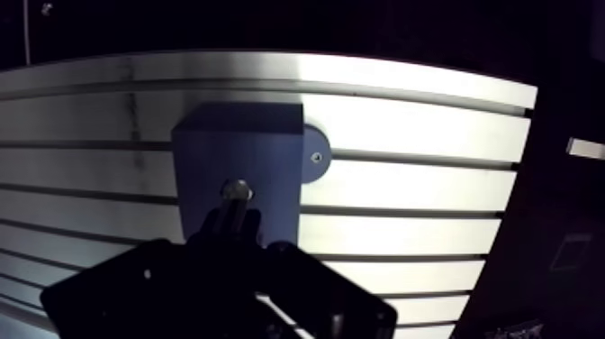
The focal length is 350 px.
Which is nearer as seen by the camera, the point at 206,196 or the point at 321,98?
the point at 206,196

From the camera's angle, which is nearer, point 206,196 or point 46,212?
point 206,196

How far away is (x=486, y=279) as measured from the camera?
5.203ft

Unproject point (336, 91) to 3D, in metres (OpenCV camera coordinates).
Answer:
(0.027, -0.064, 0.248)

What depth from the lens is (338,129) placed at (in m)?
0.25

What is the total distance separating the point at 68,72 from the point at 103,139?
66mm

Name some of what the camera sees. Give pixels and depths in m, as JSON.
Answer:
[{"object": "round grey disc", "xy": [313, 155], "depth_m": 0.253}]

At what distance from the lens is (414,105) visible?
243mm

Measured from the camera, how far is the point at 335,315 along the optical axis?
95mm

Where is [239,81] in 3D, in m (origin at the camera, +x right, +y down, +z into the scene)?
(-0.043, -0.071, 0.244)

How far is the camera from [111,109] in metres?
0.25

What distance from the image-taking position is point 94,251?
0.31 m

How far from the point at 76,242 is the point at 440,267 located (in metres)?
0.38

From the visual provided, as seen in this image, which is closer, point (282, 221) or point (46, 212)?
point (282, 221)

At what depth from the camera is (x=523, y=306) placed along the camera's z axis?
1.69m

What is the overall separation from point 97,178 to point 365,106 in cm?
23.8

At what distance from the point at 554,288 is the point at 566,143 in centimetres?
101.8

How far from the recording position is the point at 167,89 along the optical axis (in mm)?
241
